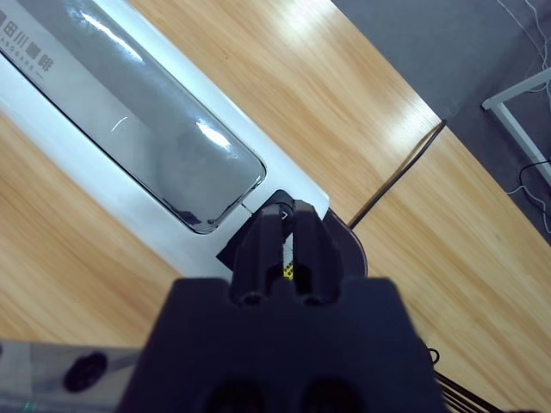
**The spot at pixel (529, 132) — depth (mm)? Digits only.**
1491

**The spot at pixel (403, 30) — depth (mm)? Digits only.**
1347

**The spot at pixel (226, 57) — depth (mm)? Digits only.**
361

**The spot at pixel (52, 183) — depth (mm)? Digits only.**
303

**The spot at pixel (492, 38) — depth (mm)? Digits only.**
1487

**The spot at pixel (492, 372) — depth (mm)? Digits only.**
414

